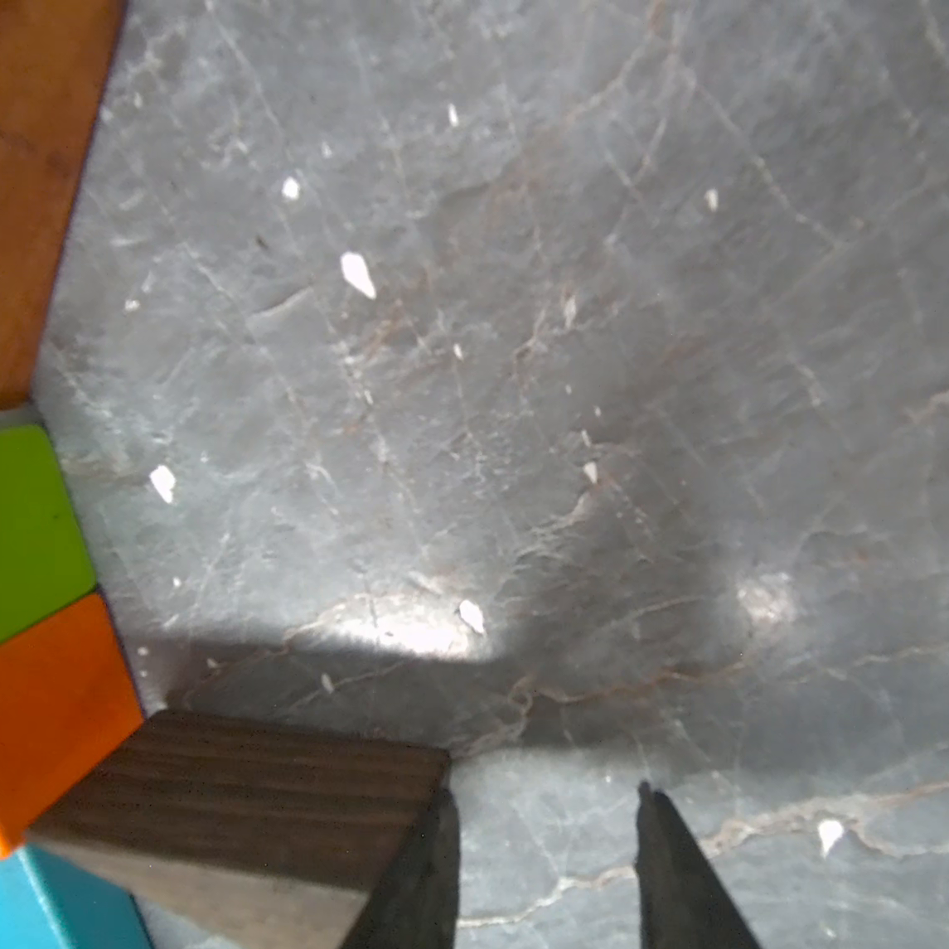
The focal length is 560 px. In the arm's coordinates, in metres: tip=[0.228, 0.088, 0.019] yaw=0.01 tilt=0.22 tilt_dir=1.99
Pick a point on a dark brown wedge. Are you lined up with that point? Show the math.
Dark brown wedge: pixel (238, 800)
Where the gripper would land: (566, 761)
Offset right in the picture ≈ -0.055 m
Offset up in the picture ≈ 0.001 m
Picture right, in the arm's axes = (cos(yaw), sin(yaw)) = (cos(0.01), sin(0.01)) = (1.000, 0.010)
Picture up, in the arm's axes = (-sin(yaw), cos(yaw)) = (-0.010, 1.000)
Move = offset right × picture right + offset up × picture up = -0.055 × (1.000, 0.010) + 0.001 × (-0.010, 1.000) = (-0.055, 0.000) m
Target = tip + move = (0.228, 0.088) + (-0.055, 0.000) = (0.173, 0.088) m
Distance to move = √((-0.055)² + 0.000²) = 0.055 m
Lined up (within 0.02 m)? 0.055 ≥ 0.02, so no
